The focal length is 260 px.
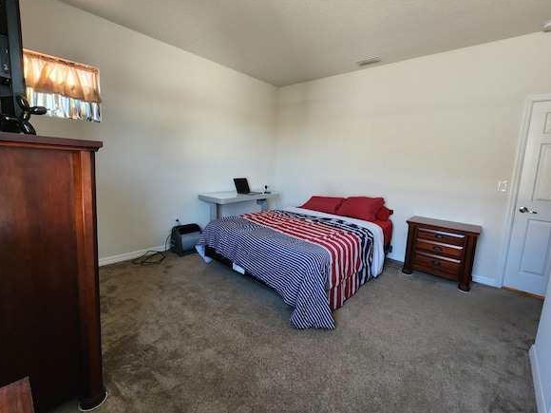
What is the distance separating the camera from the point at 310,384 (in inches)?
61.8

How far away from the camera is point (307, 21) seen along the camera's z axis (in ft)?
8.31

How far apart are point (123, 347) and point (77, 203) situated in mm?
1160

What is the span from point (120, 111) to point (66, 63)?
5.42ft

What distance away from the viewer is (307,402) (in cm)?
146

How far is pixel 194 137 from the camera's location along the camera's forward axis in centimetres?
379

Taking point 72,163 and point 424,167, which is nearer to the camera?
point 72,163

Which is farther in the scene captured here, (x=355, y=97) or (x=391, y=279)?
(x=355, y=97)

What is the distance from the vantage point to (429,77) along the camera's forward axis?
315 centimetres

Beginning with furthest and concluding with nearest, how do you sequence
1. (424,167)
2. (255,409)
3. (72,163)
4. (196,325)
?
(424,167) → (196,325) → (255,409) → (72,163)

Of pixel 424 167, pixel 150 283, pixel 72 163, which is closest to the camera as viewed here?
pixel 72 163

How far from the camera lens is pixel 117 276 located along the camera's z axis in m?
2.84

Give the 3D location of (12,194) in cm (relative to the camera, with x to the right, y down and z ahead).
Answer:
(-104, -5, 105)

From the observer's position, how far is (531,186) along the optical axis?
267 cm

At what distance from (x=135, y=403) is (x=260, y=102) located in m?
4.41

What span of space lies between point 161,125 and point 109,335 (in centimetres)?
249

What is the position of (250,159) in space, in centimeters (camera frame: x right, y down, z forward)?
(-45, -87, 466)

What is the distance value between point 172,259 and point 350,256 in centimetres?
224

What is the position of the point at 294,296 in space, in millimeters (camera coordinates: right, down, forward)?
(162, 723, 2101)

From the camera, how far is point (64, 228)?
1.20 meters

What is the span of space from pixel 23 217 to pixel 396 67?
4.02 m

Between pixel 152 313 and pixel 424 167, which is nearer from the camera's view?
pixel 152 313

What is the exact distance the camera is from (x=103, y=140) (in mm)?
2938
